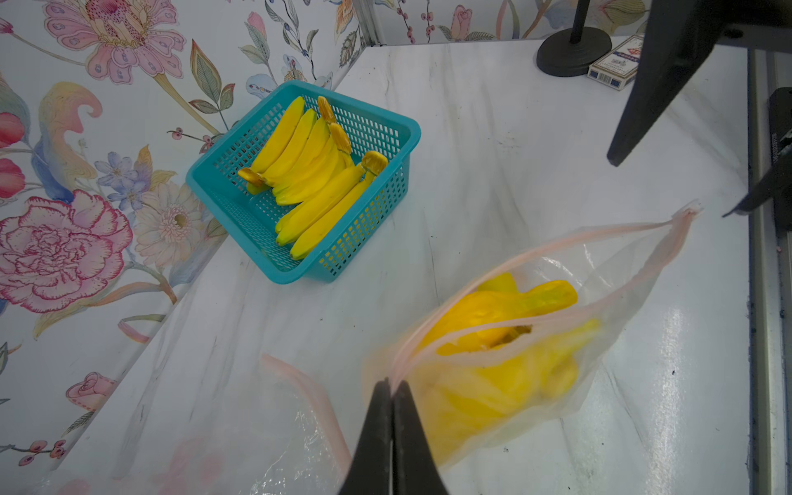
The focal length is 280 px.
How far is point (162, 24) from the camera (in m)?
0.411
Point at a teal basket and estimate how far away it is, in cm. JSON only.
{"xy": [218, 182], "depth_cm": 49.4}
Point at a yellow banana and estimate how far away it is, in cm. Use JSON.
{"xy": [276, 145], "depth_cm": 50.3}
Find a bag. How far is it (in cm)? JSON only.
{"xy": [265, 442], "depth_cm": 33.0}
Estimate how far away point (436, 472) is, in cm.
6.0
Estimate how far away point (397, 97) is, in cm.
58.3
